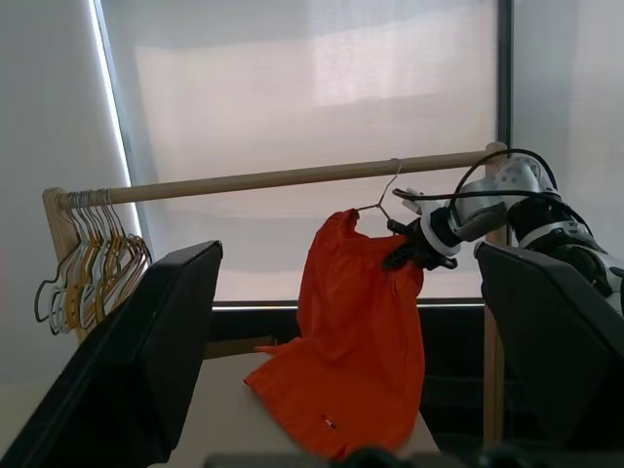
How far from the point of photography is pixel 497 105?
114.0 centimetres

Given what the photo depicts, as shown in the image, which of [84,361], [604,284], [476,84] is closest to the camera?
[84,361]

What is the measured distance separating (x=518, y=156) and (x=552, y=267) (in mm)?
423

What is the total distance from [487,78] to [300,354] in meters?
1.00

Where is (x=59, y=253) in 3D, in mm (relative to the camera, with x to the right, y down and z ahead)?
(-456, 31, 691)

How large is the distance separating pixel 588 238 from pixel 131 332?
0.41 meters

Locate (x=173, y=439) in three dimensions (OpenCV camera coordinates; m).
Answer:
(-0.027, 0.040, 0.075)

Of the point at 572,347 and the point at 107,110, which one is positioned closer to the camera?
the point at 572,347

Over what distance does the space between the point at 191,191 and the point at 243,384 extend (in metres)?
0.36

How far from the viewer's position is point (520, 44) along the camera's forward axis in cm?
96.3

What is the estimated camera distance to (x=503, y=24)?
1.02m

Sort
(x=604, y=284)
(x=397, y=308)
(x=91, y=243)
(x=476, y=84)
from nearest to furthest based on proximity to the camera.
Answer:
(x=604, y=284), (x=397, y=308), (x=91, y=243), (x=476, y=84)

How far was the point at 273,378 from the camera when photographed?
23.96 inches

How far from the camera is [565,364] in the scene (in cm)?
7.1

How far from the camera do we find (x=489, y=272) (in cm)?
10.3

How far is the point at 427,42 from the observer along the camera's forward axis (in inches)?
44.91

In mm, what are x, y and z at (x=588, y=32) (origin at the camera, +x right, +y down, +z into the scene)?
(646, -476, 892)

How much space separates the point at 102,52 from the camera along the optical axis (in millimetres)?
1199

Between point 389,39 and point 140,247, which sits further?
point 389,39

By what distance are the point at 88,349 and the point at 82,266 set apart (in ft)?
2.29

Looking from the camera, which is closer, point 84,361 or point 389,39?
point 84,361

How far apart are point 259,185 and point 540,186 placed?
44.9 cm

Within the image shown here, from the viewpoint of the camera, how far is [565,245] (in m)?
0.36
